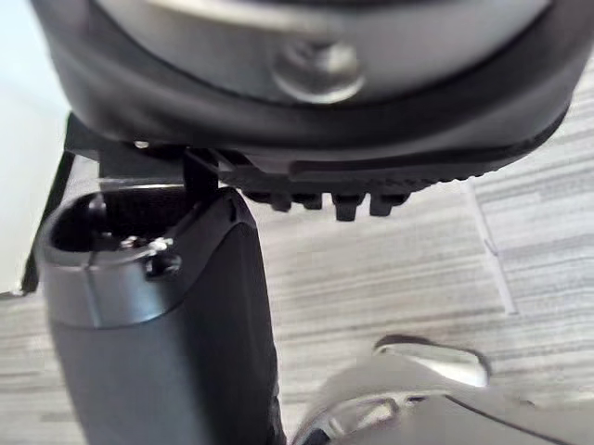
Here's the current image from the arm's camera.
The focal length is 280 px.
Where along the depth axis is the surface at [535, 387], counting from the camera? Tell me briefly.
About 18.4 inches from the camera.
Where along the depth axis is the surface at [290, 49], counting from the camera? Tell me briefly.
About 1.5 inches from the camera.
Where along the depth axis is the surface at [497, 428], counting from the camera? Tell me briefly.
About 4.8 inches from the camera.
Where along the depth axis is the surface at [516, 266], counting from the camera? Tell me briefly.
About 20.2 inches from the camera.
